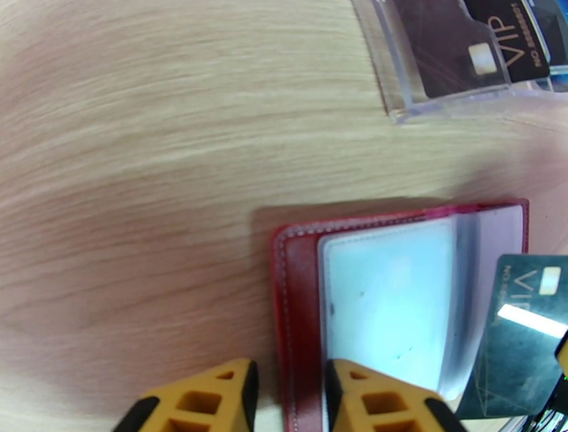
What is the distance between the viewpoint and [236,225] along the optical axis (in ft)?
0.290

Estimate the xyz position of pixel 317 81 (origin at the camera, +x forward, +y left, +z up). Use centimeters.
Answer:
(9.3, -1.1, 4.5)

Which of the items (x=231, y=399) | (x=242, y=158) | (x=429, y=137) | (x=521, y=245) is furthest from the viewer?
(x=521, y=245)

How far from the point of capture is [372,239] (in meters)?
0.095

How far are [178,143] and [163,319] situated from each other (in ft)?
0.173

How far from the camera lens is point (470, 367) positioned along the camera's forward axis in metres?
0.120

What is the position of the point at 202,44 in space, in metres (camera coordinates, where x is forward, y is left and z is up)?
(0.081, 0.026, 0.054)

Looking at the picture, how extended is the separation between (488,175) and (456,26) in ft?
0.260

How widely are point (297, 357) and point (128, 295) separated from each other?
0.189 feet

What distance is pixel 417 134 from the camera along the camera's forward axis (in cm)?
10.7

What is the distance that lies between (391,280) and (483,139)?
0.091 m

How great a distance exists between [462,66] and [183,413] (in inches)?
5.33

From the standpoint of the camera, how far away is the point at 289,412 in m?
0.094

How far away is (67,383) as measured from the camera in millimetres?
71

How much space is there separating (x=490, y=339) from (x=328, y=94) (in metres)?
0.115

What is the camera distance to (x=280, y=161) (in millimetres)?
91

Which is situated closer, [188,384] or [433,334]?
[188,384]

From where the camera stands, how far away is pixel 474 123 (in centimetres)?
12.0

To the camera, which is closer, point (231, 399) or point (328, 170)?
point (231, 399)

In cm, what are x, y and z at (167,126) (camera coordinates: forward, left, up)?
(8.0, 3.4, 2.6)

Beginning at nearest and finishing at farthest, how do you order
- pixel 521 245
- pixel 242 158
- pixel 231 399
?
pixel 231 399, pixel 242 158, pixel 521 245

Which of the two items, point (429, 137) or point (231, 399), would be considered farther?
point (429, 137)

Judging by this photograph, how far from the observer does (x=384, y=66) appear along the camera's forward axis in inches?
3.92
